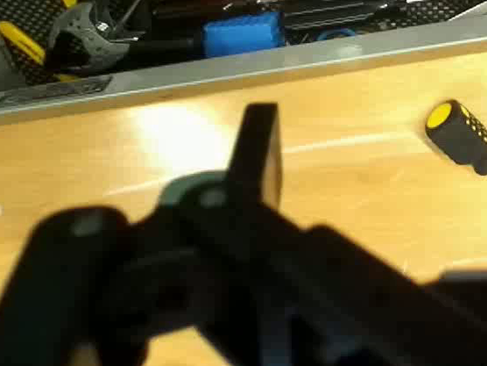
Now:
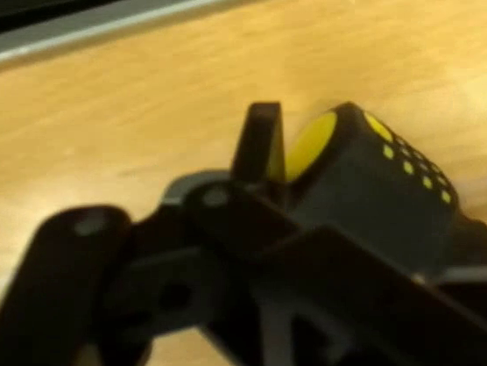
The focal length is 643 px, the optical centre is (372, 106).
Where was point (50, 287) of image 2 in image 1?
on the gripper
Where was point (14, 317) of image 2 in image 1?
on the gripper
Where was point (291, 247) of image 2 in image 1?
on the gripper
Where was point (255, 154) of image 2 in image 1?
on the gripper
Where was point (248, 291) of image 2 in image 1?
on the gripper
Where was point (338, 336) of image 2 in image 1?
on the gripper
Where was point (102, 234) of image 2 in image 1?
on the gripper
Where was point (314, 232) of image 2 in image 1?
on the gripper
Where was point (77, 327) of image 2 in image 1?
on the gripper
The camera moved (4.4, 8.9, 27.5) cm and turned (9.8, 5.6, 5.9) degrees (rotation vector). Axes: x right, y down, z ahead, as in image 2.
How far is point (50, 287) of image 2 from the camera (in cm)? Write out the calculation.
Same point in image 1: it moves with the camera, so can't triangulate
Estimated depth ≈ 9.1 cm
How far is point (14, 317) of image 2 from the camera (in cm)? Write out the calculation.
Same point in image 1: it moves with the camera, so can't triangulate
Estimated depth ≈ 8.5 cm
